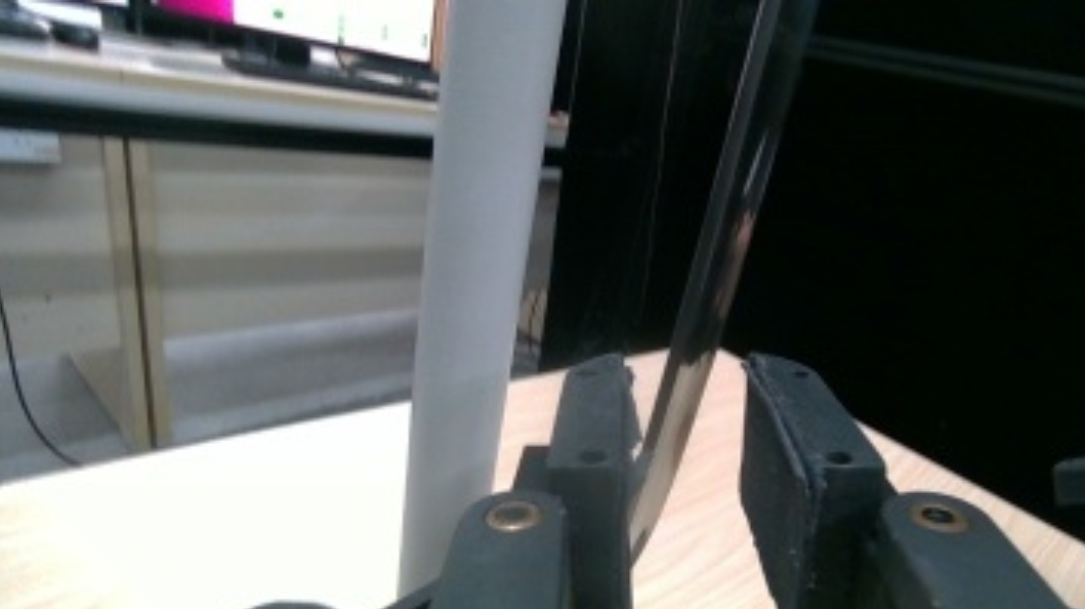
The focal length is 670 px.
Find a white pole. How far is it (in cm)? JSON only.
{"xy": [499, 32], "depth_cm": 10.4}
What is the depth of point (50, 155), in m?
1.02
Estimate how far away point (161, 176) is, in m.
1.15
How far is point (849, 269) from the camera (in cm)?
128.4
